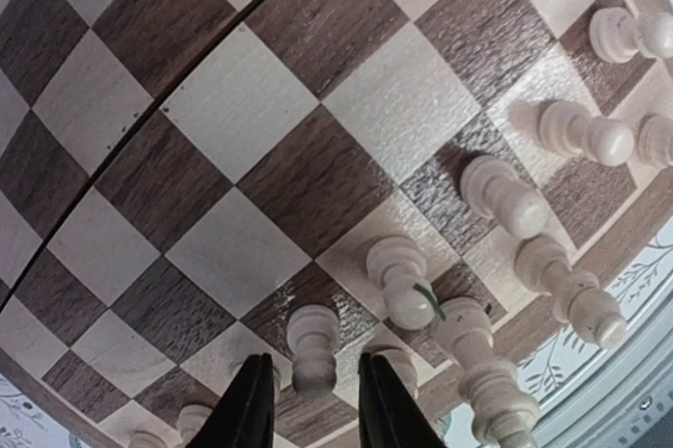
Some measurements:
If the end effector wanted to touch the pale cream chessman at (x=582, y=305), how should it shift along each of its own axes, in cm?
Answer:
right: 6.4, up: 2.2, back: 0.5
